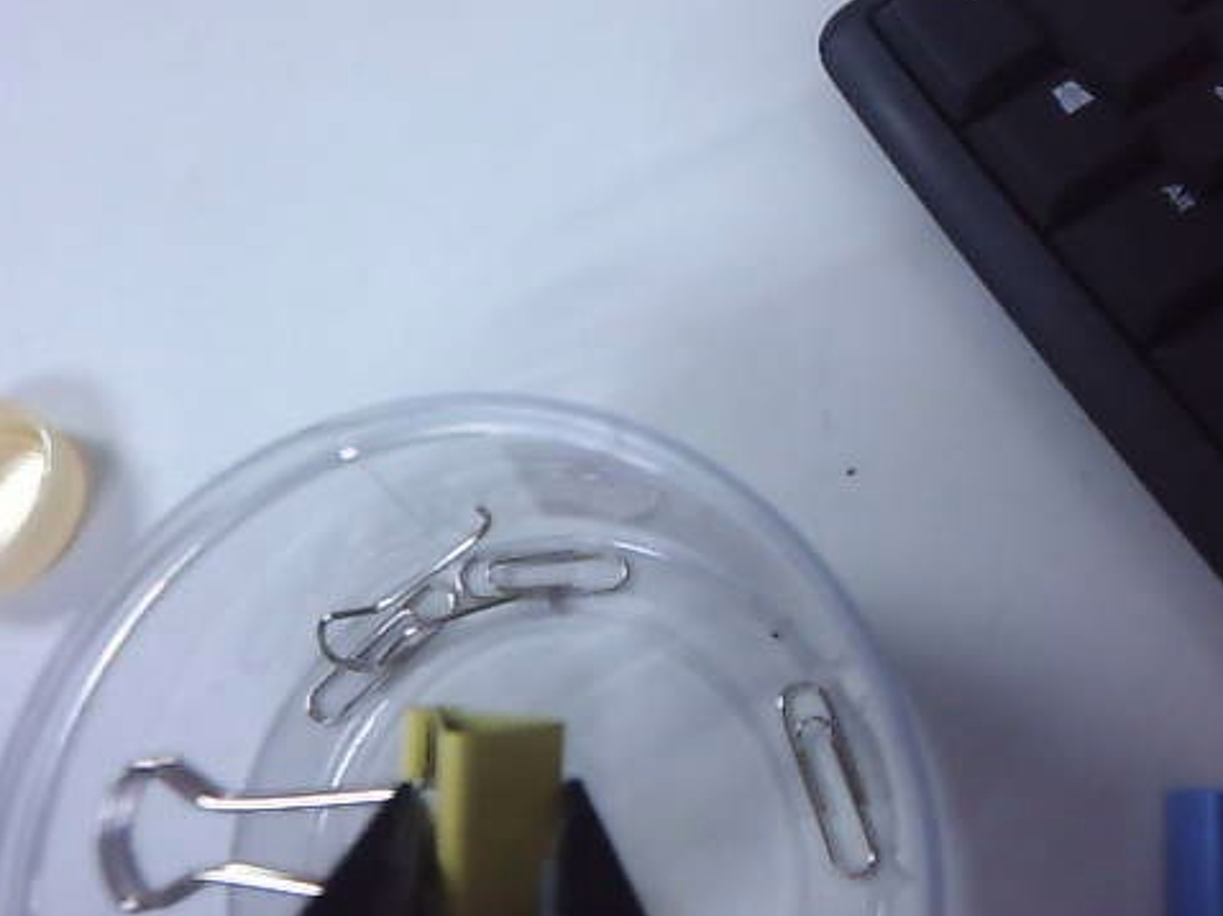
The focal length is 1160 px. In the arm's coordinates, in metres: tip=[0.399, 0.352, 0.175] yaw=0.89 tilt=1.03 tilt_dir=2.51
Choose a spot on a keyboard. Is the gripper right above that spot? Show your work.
Keyboard: pixel (1137, 85)
Going straight down, the gripper lands at: (499, 797)
Gap right in the picture ≈ 0.088 m
Gap up in the picture ≈ 0.117 m
Picture right, in the arm's axes = (cos(yaw), sin(yaw)) = (cos(0.89), sin(0.89)) = (0.629, 0.777)
Picture up, in the arm's axes = (-sin(yaw), cos(yaw)) = (-0.777, 0.629)
Move = gap right × picture right + gap up × picture up = 0.088 × (0.629, 0.777) + 0.117 × (-0.777, 0.629) = (-0.036, 0.142) m
Goal = tip + move = (0.399, 0.352) + (-0.036, 0.142) = (0.363, 0.494) m
Distance to move = √((-0.036)² + 0.142²) = 0.146 m
Lined up (within 0.02 m)? 0.146 ≥ 0.02, so no
